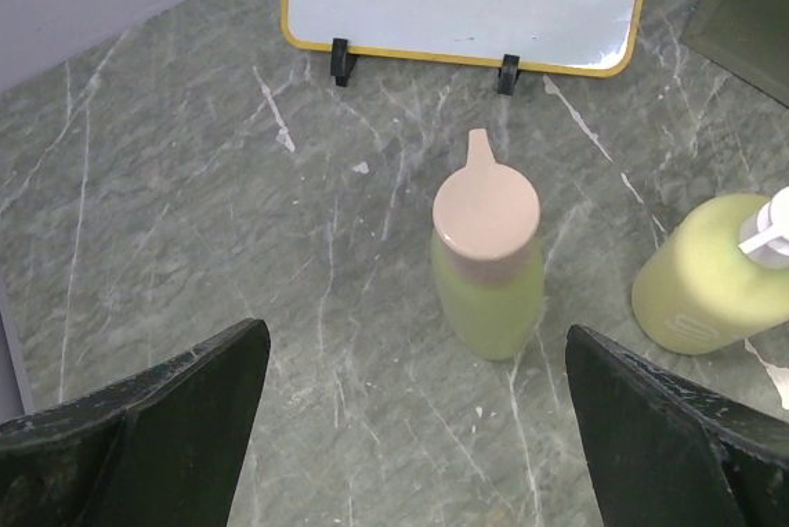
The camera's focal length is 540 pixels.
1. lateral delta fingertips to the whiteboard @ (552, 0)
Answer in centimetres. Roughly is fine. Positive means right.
10
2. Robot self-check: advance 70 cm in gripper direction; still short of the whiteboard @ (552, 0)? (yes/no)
no
